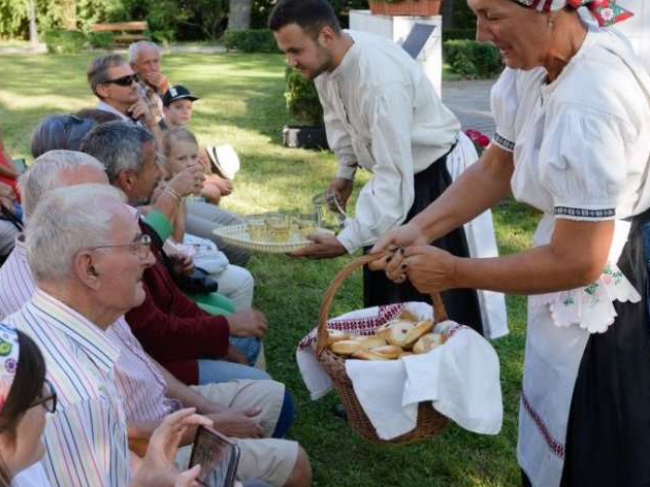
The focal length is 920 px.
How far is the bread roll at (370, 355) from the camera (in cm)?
297.5
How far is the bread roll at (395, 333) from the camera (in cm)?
314.5
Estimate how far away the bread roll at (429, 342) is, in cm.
297.5
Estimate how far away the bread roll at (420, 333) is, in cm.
308.5
